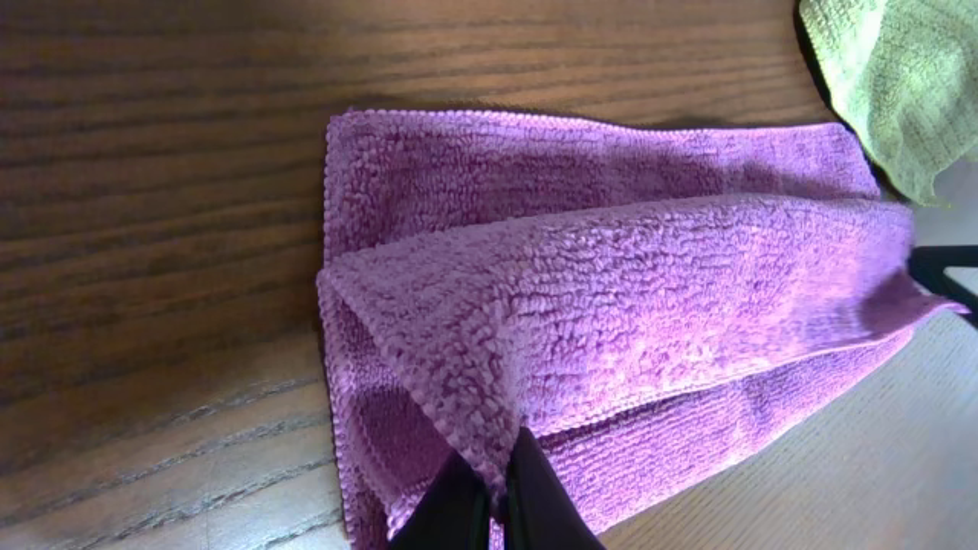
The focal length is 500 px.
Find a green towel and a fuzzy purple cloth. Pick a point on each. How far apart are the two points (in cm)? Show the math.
Green towel: at (894, 46), depth ≈ 25.9 cm
Fuzzy purple cloth: at (627, 289), depth ≈ 12.3 cm
Gap in the image plane ≈ 21.8 cm
Depth gap = 25.9 − 12.3 = 13.6 cm
Distance = √(gap in the image plane² + depth gap²) = √(21.8² + 13.6²) = 25.7 cm
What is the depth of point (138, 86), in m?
0.10
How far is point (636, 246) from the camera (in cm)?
12.4
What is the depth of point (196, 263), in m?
0.11
